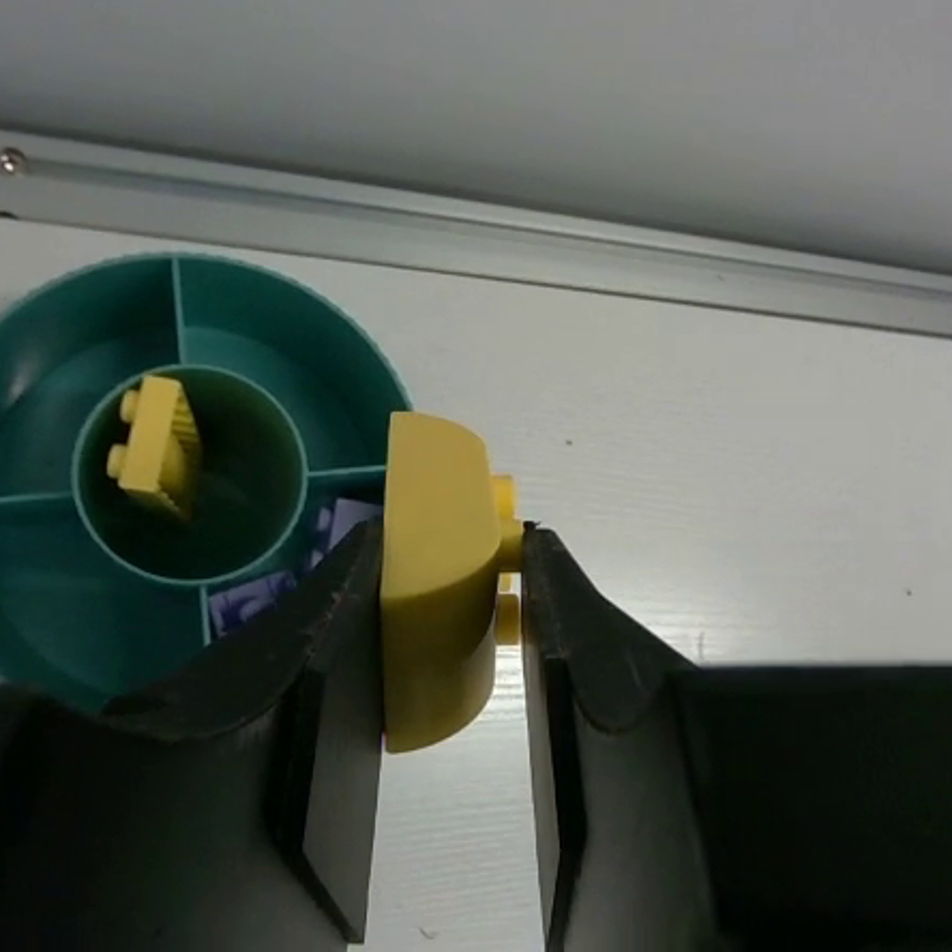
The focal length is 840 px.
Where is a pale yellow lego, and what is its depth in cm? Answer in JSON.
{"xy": [451, 528], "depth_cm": 14.1}
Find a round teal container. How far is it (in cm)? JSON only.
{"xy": [73, 588], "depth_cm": 29.8}
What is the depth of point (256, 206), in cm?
39.1
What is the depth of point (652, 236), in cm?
46.2
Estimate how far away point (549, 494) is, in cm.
39.8
